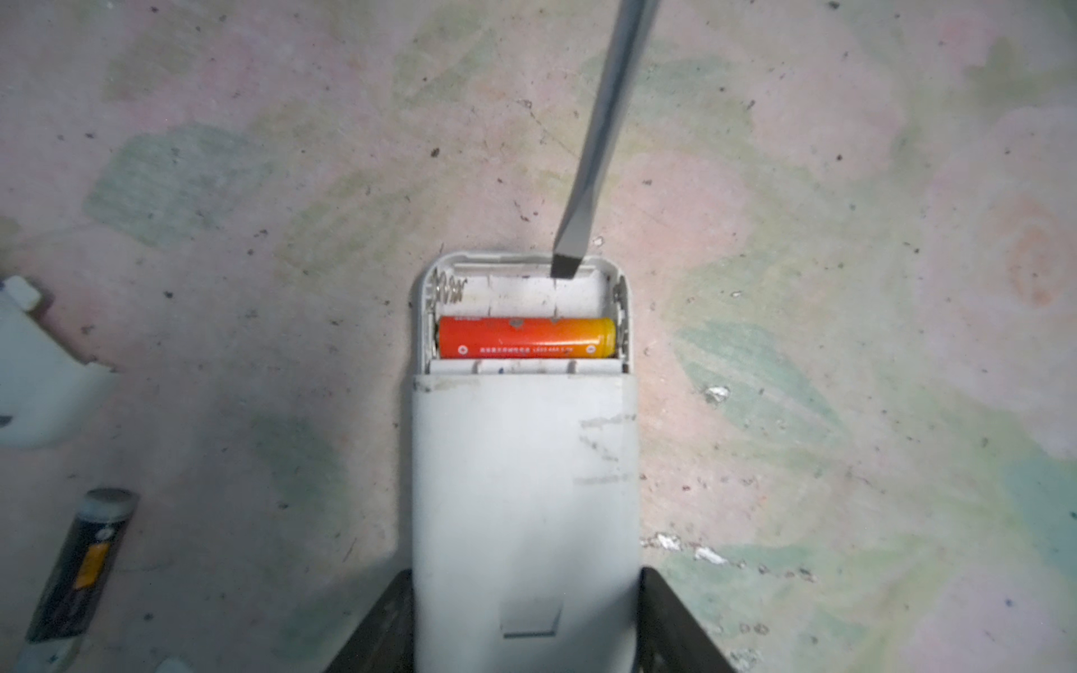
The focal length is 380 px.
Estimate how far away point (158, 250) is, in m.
0.104
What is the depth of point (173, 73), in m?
0.107
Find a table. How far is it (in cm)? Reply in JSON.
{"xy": [817, 292], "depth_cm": 10.7}
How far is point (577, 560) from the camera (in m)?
0.086
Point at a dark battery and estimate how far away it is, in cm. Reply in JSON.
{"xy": [82, 559], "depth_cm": 9.4}
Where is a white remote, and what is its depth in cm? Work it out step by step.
Pixel: (525, 466)
Edge pixels: (412, 462), (638, 461)
Apparent size = sqrt((638 - 412)^2 + (462 - 461)^2) = 226 px
Real size ≈ 5.3 cm
Distance = focal length * real size / apparent size = 380 * 5.3 / 226 = 8.9 cm
